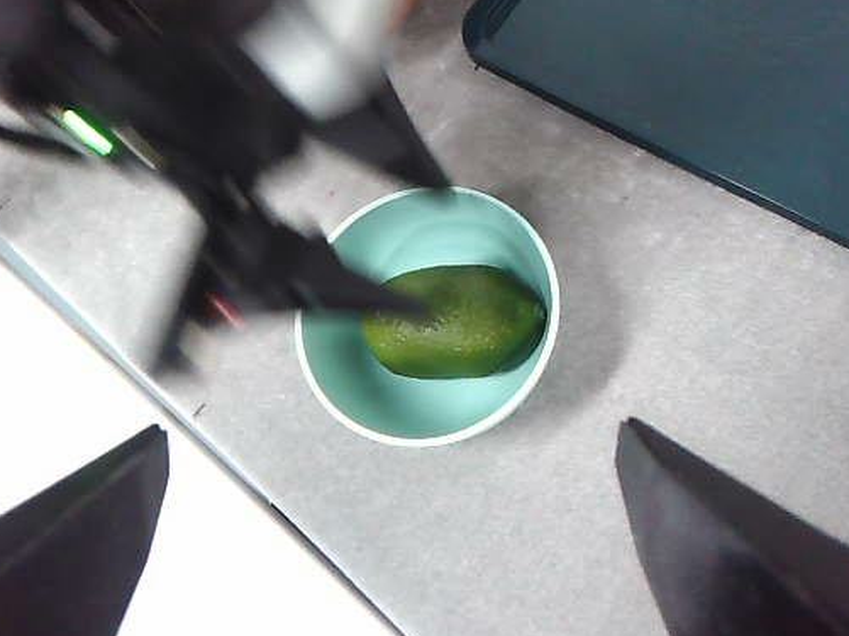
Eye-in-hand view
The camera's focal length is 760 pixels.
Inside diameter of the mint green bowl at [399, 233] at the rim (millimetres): 113
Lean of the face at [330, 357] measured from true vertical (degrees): 23
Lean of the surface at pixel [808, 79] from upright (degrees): 90
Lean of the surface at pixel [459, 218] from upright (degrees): 19
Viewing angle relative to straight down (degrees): 24
